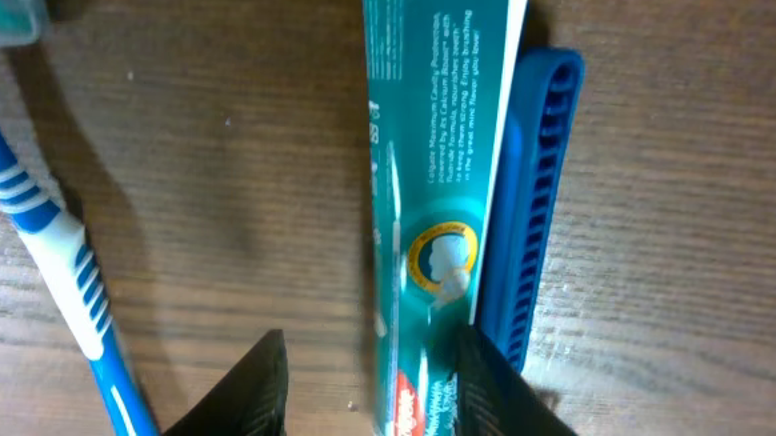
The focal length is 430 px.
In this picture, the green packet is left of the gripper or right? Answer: Right.
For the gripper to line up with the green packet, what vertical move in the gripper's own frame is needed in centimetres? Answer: 7.1 centimeters up.
